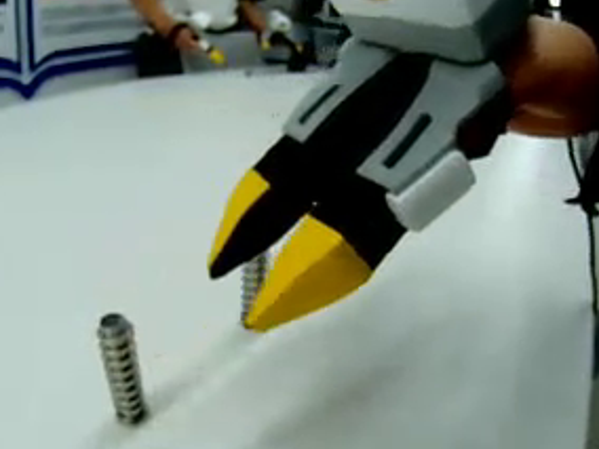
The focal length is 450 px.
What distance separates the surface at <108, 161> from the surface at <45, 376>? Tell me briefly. Roughly 0.379 metres in a straight line.
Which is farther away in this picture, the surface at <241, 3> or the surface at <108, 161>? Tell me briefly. The surface at <241, 3> is the farther one.
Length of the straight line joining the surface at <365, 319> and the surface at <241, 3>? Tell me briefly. Roughly 1.625 metres.
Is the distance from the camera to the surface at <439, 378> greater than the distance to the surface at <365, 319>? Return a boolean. false
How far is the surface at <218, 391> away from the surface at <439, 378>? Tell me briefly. 0.122 metres
